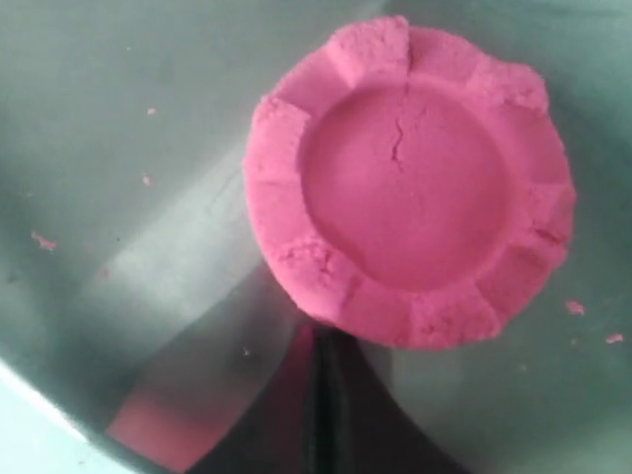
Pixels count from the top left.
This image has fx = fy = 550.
Pixel (458,425) is how far from the camera?
Answer:
12.8cm
how far away is pixel (479,350) from the camera in this shot
Answer:
13.2cm
what's the real distance pixel (0,255) to pixel (30,427)
Answer:
4.1cm
how far away is pixel (0,255) from the camera in this shot
Answer:
12.4cm
Measure the straight-line distance from pixel (93,97) to pixel (75,408).
Answer:
7.1cm
